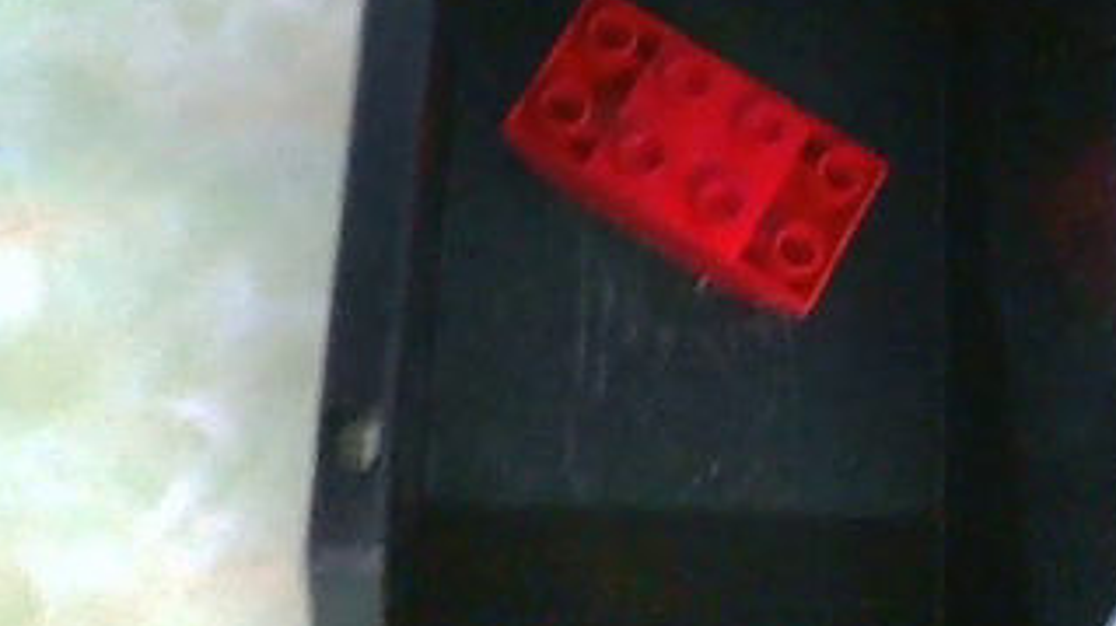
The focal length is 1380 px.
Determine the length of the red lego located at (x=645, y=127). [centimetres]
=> 6.3 cm
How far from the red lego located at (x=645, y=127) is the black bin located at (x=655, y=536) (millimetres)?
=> 75 mm
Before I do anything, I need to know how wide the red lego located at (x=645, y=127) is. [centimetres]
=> 3.4 cm
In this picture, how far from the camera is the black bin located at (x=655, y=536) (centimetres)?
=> 25.2 cm
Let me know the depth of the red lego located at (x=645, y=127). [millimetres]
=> 247 mm
